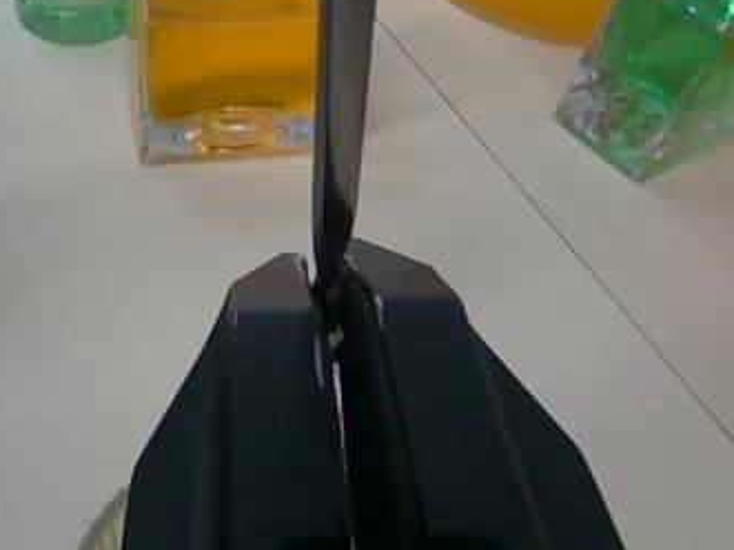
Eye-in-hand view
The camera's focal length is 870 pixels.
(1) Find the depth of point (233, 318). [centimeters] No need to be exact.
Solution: 8 cm
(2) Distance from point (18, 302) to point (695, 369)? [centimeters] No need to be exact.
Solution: 26 cm
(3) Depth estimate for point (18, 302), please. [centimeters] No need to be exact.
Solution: 31 cm
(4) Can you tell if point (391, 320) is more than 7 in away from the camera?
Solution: nope
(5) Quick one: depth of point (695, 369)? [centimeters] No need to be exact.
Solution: 36 cm
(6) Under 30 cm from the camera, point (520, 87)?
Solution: nope
